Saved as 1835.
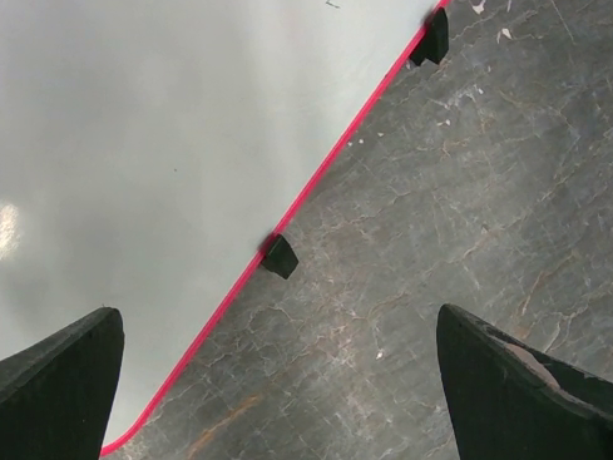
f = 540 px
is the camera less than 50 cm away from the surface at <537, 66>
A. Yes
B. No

A.

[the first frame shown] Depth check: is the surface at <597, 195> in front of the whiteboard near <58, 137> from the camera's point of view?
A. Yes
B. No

B.

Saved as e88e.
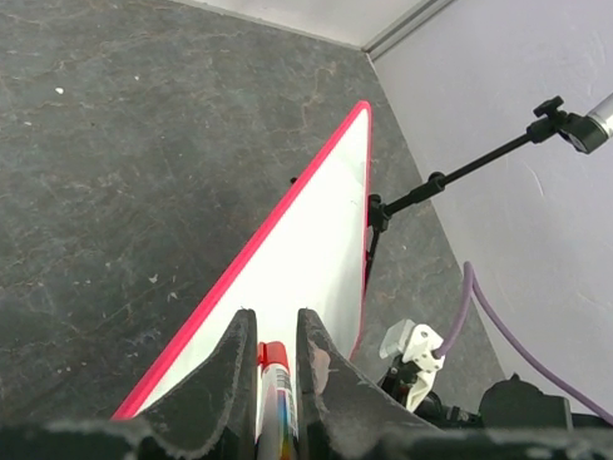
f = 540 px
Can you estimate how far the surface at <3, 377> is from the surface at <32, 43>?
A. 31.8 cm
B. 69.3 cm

A.

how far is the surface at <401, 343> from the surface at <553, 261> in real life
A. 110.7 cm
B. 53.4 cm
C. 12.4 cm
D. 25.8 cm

B.

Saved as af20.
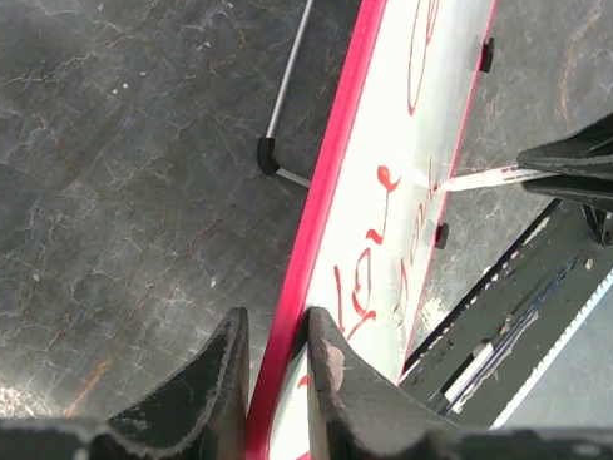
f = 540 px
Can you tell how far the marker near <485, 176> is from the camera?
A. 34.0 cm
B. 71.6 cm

A.

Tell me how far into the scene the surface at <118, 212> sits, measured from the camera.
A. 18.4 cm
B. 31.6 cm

B.

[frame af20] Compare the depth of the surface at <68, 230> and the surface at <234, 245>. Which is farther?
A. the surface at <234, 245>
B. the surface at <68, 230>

A.

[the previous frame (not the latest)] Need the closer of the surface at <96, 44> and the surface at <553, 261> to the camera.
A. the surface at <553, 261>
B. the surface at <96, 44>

B.

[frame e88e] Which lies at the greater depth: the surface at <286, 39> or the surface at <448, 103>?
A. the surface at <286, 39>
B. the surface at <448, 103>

B.

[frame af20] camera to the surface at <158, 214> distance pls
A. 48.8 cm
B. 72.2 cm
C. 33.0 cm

C.

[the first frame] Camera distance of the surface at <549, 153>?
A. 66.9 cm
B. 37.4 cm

B.

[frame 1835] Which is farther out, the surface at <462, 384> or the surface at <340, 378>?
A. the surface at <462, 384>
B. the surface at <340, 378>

B.

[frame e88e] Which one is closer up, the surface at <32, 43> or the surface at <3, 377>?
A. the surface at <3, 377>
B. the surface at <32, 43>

A.

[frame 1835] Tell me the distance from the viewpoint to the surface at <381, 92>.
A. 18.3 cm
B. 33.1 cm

B.

